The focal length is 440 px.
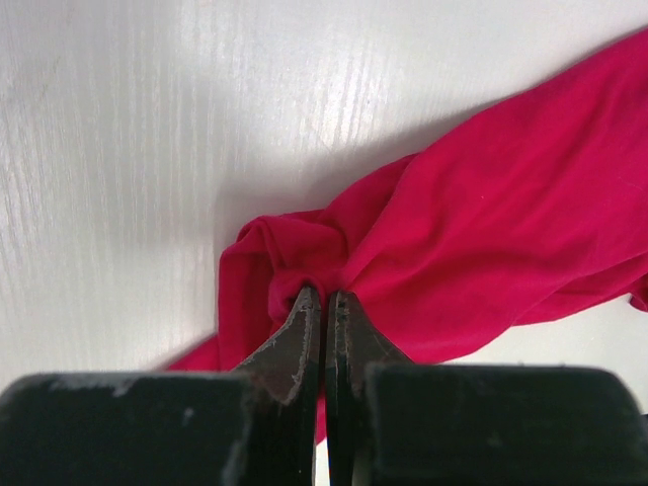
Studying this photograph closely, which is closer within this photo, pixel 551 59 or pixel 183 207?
pixel 183 207

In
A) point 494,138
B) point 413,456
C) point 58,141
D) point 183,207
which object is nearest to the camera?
point 413,456

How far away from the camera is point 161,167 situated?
0.497 ft

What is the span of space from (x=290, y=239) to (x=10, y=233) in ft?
0.300

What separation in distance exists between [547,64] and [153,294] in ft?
0.632

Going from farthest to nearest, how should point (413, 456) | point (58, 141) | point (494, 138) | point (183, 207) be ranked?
point (494, 138), point (183, 207), point (58, 141), point (413, 456)

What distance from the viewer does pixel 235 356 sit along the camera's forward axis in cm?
18.2

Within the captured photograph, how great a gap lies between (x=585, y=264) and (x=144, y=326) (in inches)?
8.61

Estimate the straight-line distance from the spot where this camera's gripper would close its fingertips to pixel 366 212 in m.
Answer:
0.044

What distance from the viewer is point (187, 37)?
138 millimetres

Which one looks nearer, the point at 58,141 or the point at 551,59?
the point at 58,141

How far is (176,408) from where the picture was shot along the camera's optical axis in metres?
0.032

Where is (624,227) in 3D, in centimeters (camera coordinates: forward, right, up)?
(23.2, 16.5, 0.9)

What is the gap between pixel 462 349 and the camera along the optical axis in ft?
0.718

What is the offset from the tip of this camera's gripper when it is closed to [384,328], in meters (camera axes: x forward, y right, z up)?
(0.049, 0.025, -0.020)

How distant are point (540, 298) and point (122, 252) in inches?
7.78

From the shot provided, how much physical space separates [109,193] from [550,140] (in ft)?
0.605

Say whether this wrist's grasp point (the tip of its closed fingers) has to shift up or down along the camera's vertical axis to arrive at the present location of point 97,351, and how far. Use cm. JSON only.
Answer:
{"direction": "down", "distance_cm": 2.4}

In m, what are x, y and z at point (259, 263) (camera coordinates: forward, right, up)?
(0.173, -0.025, -0.008)

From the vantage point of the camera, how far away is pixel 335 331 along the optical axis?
10.1 centimetres

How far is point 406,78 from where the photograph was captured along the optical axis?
0.553ft

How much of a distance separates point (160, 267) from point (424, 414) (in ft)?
0.499

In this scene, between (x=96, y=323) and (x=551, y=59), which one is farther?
(x=551, y=59)

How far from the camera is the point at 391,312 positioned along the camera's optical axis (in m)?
0.198

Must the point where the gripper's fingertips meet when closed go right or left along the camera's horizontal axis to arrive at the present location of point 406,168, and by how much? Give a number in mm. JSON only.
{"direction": "right", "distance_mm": 32}

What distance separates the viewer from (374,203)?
0.582ft

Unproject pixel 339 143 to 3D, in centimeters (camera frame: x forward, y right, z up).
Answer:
(17.1, 0.6, 3.9)
